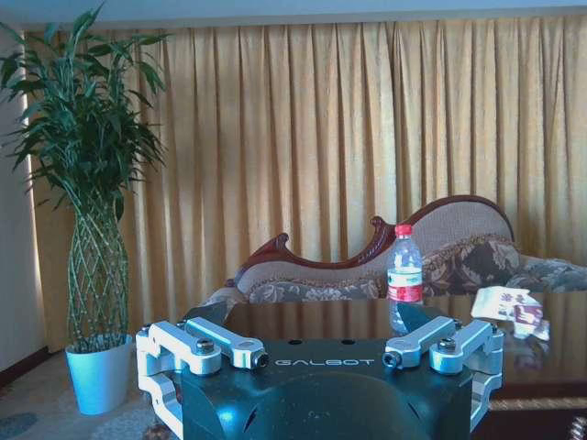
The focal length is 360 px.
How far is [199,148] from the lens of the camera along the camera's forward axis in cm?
260.2

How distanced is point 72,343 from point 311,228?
1605mm

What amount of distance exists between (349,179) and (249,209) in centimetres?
76.1

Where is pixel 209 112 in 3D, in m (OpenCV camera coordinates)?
(-0.614, -0.808, 2.587)

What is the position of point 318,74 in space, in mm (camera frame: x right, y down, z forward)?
(170, -1080, 2589)

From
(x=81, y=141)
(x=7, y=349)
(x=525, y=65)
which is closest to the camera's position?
(x=81, y=141)

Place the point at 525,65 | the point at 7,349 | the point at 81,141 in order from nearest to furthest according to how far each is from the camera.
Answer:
the point at 81,141
the point at 7,349
the point at 525,65

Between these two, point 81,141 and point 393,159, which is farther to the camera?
point 393,159

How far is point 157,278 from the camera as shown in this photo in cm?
263.7

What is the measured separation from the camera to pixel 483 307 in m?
0.765

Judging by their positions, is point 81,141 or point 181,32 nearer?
point 81,141

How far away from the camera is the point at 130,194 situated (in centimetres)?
257.6

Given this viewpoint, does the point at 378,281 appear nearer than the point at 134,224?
Yes

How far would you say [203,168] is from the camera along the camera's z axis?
261.2cm

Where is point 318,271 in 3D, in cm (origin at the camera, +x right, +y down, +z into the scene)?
(13.4, 26.8, 205.7)

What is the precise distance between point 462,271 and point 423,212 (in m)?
0.433

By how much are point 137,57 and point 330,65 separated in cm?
137.9

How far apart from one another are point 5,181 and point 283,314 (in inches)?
95.87

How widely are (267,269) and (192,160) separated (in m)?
1.082

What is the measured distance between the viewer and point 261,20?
8.105 feet

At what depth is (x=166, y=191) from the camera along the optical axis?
102.60 inches

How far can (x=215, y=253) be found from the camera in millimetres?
2664

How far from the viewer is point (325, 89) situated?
259.3 cm
